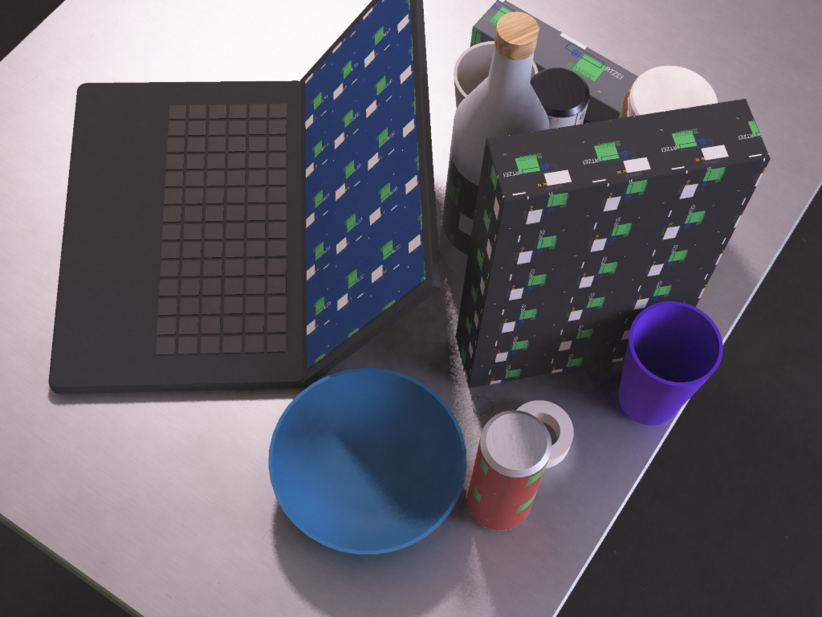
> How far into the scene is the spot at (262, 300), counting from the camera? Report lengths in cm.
Looks like 111.7cm.
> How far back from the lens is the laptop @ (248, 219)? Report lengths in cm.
115.5cm.
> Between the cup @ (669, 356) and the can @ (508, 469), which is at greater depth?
The cup is more distant.
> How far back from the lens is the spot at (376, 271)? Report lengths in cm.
101.5cm or so.
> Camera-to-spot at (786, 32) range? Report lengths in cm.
I'd say 129.7cm.
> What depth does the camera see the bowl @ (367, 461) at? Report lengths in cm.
Estimated at 106.0cm.
